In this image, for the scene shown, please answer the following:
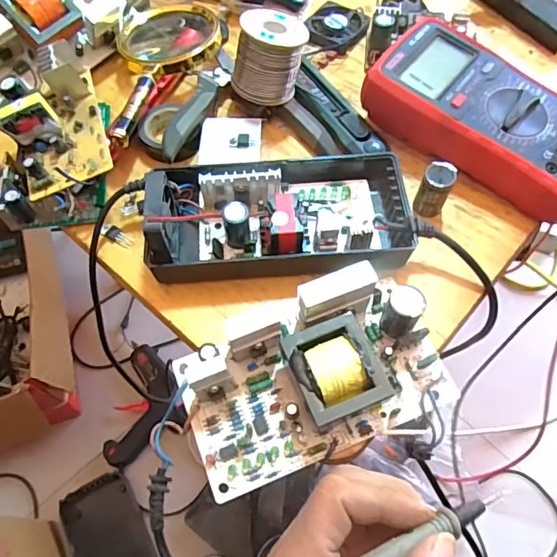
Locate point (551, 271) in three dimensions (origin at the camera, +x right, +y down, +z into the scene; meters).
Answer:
(0.522, -0.013, 0.958)

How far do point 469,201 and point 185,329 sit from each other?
23.2 centimetres

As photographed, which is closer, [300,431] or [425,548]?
[425,548]

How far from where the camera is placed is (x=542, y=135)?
35.7cm

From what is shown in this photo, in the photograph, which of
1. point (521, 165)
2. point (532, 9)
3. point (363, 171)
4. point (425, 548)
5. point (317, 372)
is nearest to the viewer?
point (425, 548)

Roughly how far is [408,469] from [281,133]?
54.3 centimetres

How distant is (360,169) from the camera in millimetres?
383

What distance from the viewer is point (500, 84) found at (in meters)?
0.372

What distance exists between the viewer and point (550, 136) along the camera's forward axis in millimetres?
359

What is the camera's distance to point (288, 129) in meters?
0.416

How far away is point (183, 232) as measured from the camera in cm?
36.3

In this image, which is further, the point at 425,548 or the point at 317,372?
the point at 317,372

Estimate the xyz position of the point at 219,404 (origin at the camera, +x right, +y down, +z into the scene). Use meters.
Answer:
(-0.037, 0.078, 0.307)

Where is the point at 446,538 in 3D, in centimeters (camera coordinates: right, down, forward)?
(7.5, 11.6, 22.4)

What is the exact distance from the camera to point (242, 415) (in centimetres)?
30.3

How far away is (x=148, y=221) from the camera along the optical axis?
311mm

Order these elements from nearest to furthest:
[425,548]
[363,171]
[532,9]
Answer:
[425,548], [363,171], [532,9]

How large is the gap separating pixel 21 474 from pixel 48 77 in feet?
2.267

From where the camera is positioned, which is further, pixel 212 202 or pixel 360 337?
pixel 212 202

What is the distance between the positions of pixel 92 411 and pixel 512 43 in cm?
80.7

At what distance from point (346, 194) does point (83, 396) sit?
68.2cm

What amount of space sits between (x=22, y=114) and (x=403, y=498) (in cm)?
34.4

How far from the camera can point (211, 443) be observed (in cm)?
29.7
